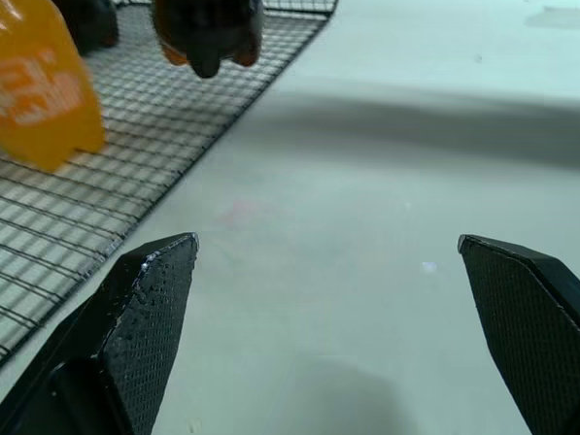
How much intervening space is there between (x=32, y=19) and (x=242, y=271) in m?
0.158

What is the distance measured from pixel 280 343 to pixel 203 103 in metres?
0.189

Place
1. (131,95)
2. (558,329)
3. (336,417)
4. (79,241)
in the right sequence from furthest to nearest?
(131,95) → (79,241) → (336,417) → (558,329)

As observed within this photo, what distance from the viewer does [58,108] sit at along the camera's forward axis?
205 mm

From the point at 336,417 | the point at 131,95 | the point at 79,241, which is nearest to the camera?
the point at 336,417

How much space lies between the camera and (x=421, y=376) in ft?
0.414

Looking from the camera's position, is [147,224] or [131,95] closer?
[147,224]

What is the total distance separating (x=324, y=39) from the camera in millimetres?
326

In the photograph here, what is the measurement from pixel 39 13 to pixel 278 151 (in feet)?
0.443

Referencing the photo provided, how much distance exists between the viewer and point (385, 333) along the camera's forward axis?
0.454ft

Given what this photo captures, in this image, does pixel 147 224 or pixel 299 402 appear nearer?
pixel 299 402

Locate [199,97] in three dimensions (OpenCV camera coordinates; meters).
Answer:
(-0.065, -0.086, 0.275)

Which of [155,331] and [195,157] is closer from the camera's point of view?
[155,331]

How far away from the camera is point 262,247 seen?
172 millimetres

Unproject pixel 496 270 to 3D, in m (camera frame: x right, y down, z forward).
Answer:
(0.046, 0.012, 0.084)

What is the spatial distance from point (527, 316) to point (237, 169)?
16.5 centimetres

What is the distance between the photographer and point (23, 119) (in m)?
0.197

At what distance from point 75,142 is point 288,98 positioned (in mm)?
135

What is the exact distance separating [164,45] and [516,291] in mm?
223

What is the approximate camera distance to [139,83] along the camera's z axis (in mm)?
295

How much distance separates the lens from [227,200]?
195 millimetres

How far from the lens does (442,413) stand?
11.7 centimetres

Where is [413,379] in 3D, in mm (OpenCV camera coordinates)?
(41, 54, 126)
